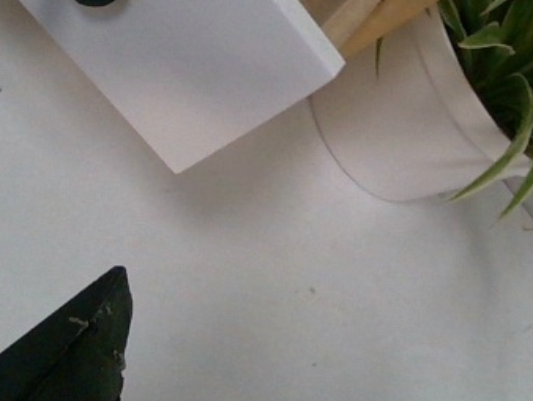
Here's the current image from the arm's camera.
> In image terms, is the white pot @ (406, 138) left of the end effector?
no
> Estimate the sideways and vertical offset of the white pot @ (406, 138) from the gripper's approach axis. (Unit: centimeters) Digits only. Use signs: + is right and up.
4.3, -13.0
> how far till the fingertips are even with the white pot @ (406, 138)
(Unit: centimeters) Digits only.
27.7
